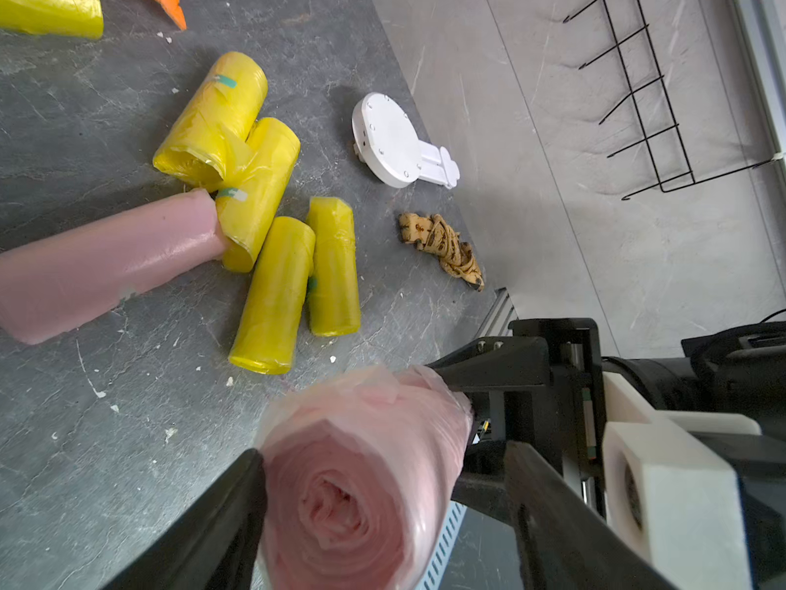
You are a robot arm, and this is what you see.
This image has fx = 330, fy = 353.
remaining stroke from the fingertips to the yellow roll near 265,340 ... 0.158 meters
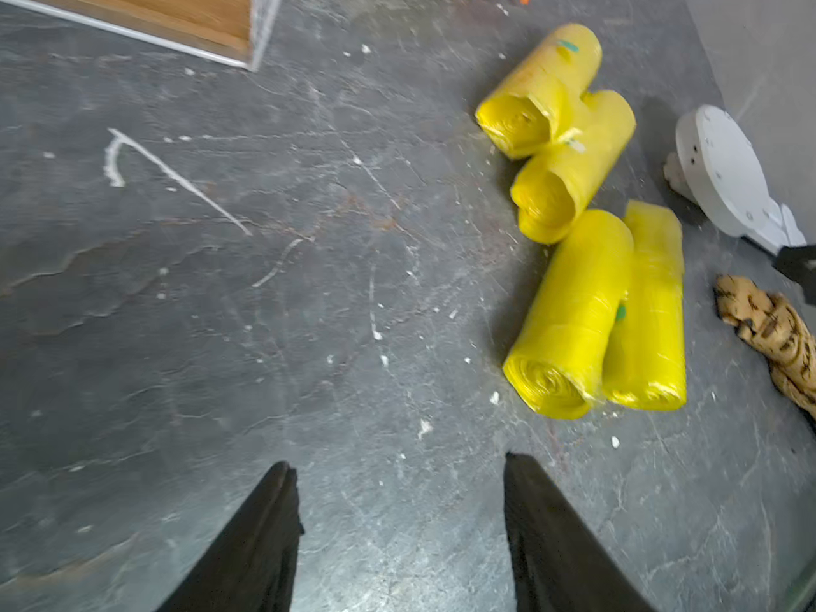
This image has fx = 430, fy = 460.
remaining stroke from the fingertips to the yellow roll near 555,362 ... 0.116 meters
